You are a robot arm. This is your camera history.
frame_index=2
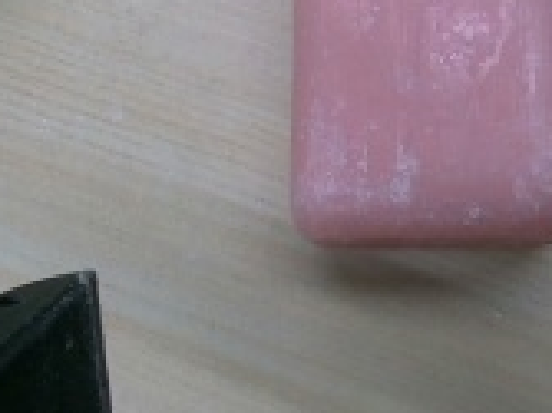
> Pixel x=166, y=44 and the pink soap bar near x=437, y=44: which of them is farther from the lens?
Pixel x=166, y=44.
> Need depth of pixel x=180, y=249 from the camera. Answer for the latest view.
15.8 centimetres.
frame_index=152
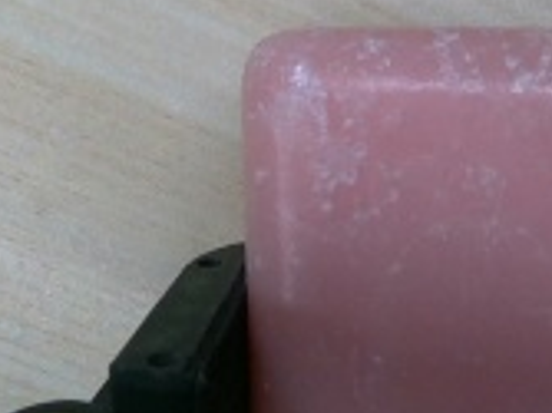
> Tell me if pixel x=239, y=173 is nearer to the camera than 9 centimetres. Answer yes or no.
No.
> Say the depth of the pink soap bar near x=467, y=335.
7.0 centimetres.
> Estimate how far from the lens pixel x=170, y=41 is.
11.3 centimetres.
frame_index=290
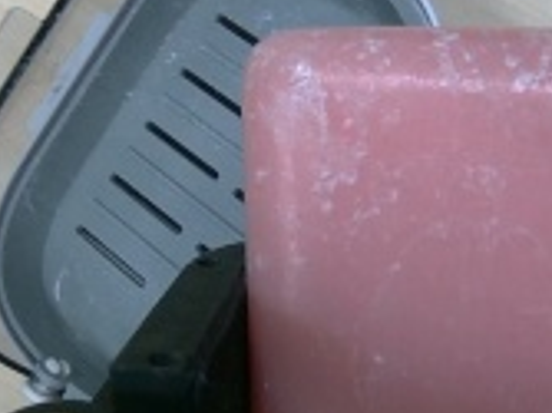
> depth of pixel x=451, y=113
7.1 centimetres.
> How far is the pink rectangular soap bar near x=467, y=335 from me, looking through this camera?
7.2 centimetres.
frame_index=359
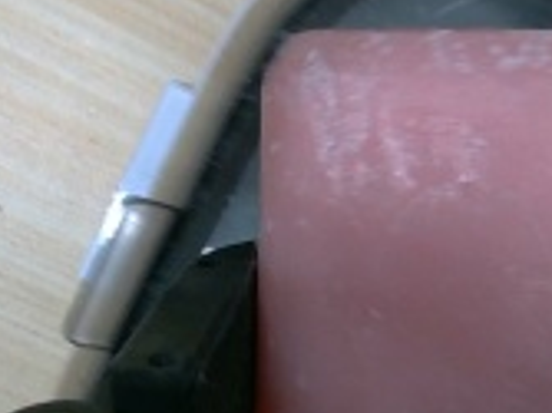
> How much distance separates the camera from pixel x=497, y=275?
7.4 centimetres.
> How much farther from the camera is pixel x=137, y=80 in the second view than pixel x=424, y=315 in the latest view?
4.0 centimetres.
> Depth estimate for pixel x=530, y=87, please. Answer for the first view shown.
12.0 centimetres.
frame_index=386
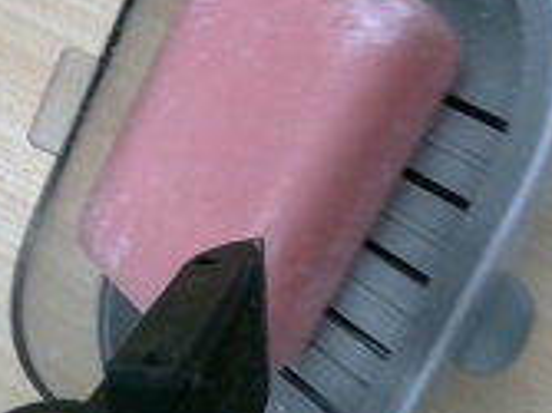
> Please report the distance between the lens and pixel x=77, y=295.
20.7 centimetres.
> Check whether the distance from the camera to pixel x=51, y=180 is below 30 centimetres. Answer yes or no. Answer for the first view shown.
Yes.
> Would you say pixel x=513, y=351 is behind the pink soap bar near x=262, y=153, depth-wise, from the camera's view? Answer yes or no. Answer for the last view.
Yes.
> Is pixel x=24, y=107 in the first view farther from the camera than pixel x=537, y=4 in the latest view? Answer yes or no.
Yes.
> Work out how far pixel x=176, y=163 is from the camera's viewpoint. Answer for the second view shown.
11.4 centimetres.
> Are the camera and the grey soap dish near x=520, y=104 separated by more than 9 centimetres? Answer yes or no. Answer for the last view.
Yes.
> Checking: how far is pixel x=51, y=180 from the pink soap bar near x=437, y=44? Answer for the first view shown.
9.0 centimetres.
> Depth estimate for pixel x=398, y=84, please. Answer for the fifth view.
14.3 centimetres.
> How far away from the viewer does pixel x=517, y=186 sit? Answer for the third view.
7.0 centimetres.
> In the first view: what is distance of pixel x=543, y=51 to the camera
12.1 centimetres.
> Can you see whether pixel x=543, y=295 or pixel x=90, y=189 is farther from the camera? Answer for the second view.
Pixel x=90, y=189.
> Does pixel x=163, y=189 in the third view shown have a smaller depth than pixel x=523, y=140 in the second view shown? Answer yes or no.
No.
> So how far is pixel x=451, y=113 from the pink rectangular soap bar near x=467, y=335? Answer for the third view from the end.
2.3 centimetres.
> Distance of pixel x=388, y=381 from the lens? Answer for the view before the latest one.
7.5 centimetres.
